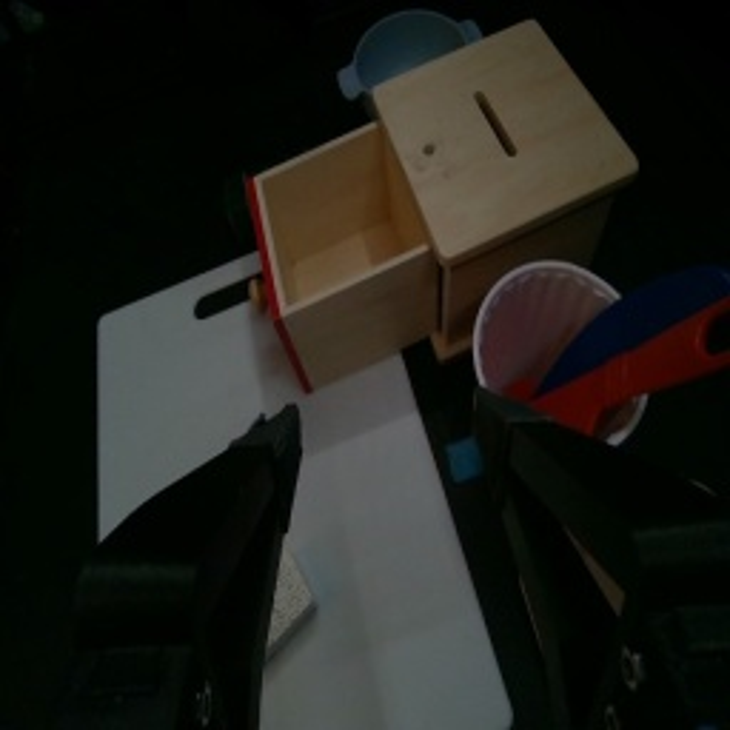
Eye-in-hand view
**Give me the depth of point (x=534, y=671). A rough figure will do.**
30 centimetres.

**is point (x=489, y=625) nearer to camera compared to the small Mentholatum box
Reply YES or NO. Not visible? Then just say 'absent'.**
absent

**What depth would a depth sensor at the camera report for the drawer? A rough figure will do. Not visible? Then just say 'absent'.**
44 centimetres.

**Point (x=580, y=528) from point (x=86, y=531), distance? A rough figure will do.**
41 centimetres.

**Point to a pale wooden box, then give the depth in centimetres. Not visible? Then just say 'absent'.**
(x=517, y=144), 32 centimetres

